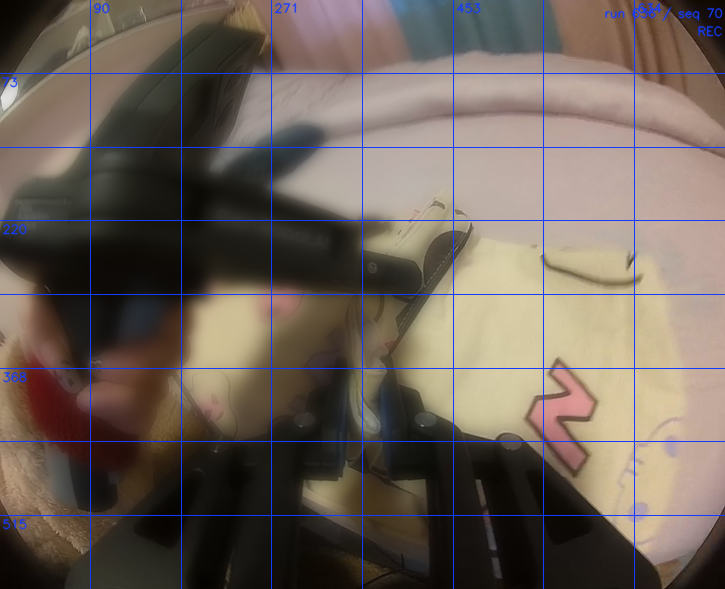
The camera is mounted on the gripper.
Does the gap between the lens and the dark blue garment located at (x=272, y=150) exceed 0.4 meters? yes
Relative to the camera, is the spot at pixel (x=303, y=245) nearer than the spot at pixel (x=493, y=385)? yes
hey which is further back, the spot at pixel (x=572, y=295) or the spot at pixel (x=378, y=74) spot at pixel (x=378, y=74)
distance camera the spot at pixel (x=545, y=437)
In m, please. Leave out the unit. 0.086
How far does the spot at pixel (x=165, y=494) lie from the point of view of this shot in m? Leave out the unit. 0.040
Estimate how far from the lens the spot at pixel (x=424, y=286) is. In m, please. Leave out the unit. 0.144
